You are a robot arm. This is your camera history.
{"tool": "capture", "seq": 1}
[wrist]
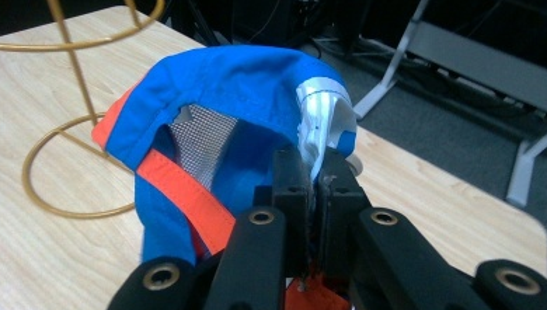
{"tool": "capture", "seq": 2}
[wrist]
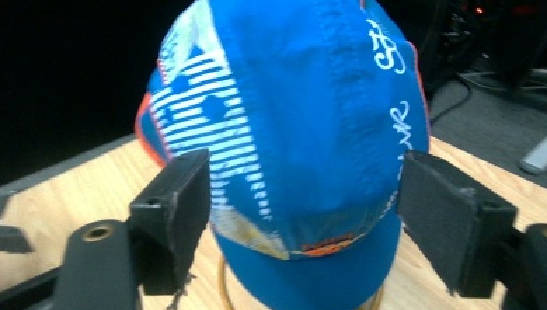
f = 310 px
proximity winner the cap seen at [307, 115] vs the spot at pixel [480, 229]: spot at pixel [480, 229]
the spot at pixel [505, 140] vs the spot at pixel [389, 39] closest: spot at pixel [389, 39]
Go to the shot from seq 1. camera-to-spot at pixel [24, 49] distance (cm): 18
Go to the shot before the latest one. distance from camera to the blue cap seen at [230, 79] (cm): 13
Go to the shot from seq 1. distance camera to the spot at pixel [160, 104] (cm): 13
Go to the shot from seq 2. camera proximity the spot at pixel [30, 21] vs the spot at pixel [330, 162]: spot at pixel [330, 162]
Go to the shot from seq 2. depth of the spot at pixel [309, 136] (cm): 13
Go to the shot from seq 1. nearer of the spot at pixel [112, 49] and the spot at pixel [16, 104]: spot at pixel [16, 104]
